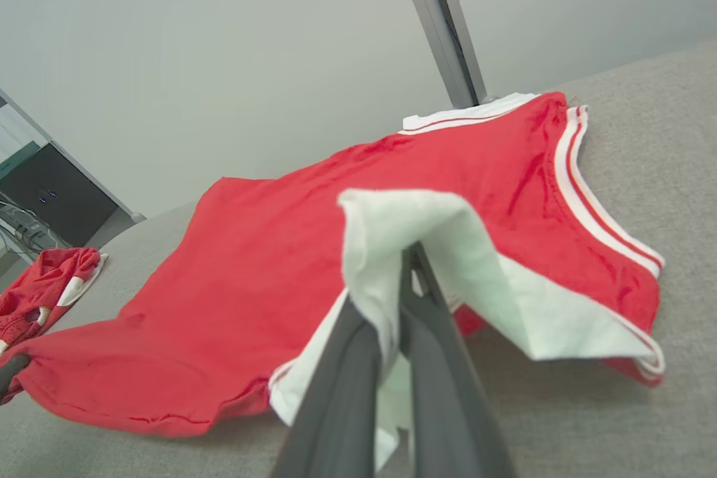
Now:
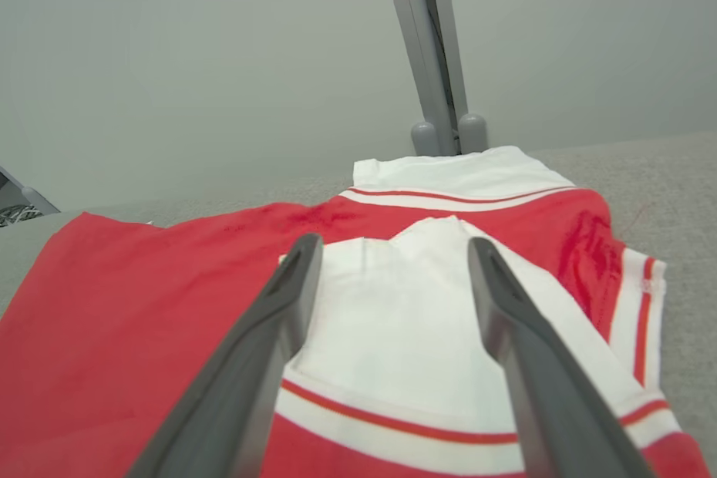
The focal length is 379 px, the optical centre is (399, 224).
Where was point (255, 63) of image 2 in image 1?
[316, 80]
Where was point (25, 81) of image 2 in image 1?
[139, 120]
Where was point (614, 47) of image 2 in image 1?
[596, 22]
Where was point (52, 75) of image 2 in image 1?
[161, 112]
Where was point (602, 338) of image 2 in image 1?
[557, 152]
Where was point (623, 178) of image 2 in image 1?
[582, 88]
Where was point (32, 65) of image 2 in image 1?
[146, 107]
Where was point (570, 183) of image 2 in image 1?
[547, 97]
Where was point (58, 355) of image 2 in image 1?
[231, 241]
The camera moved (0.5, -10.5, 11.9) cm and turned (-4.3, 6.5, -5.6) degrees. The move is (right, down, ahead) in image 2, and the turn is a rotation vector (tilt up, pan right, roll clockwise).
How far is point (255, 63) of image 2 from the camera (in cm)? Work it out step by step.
Same point in image 1: (316, 80)
Lens distortion: small
Without the rotation = (316, 80) rotated by (4.3, -6.5, 5.6) degrees = (283, 31)
Shift in y = 31 - 63 = -32 px
Pixels from centre = 31 - 224 = -193 px
Depth = (focal length × move down - pixels from centre × move ahead) / shift = (379 × (-10.5) - (-193) × 11.9) / (-32) = (-3979.5 - (-2296.7)) / (-32) = -1682.8 / (-32) = 52.6 cm
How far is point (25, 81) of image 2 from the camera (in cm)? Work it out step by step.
Same point in image 1: (139, 120)
Lens distortion: too large to triangulate
Depth ≈ 62.2 cm
